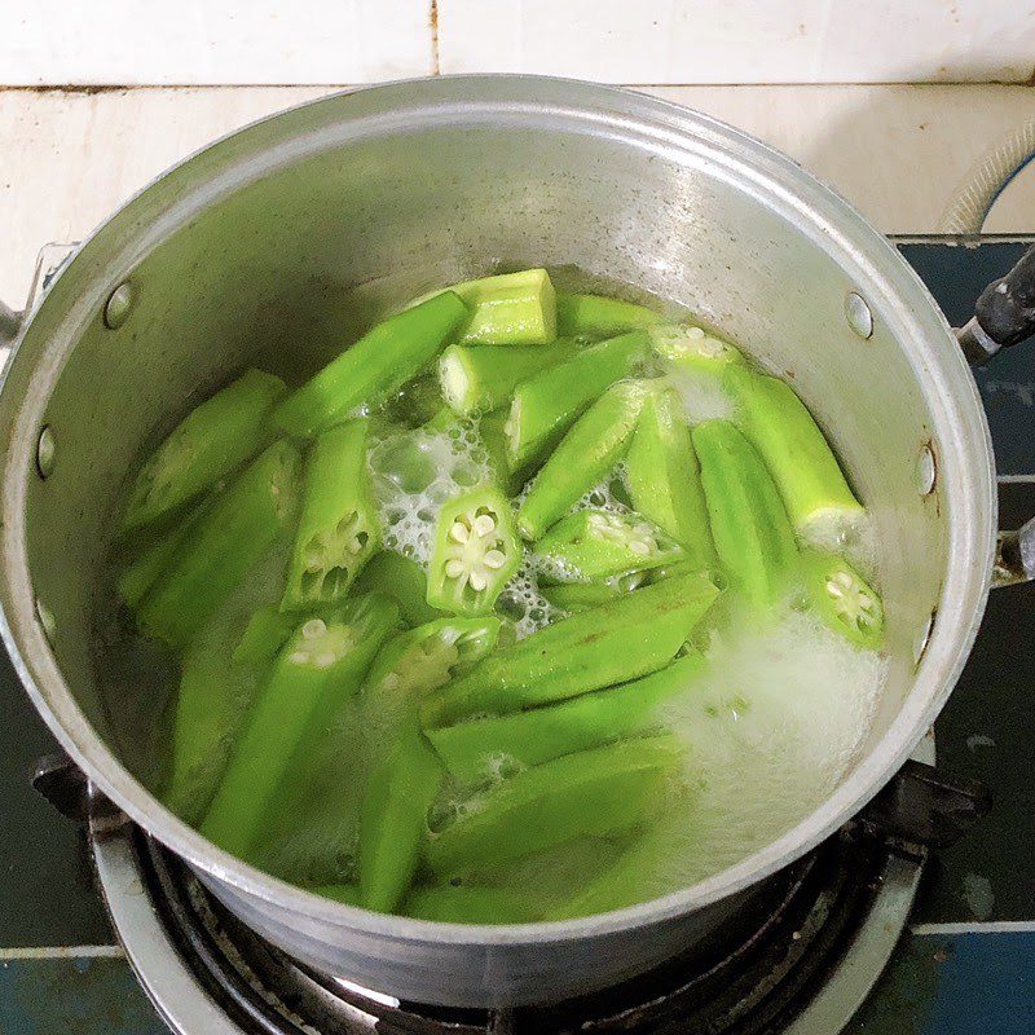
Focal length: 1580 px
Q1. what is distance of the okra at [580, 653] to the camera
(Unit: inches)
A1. 14.0 inches.

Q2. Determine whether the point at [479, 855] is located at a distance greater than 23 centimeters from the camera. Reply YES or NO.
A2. YES

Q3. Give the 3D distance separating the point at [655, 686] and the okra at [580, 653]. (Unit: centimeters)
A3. Just about 1.8 centimeters.

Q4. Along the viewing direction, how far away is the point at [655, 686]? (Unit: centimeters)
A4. I'd say 35.4 centimeters.

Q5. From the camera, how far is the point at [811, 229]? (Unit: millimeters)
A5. It's 351 millimeters away.

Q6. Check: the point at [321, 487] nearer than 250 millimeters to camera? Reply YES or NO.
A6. NO

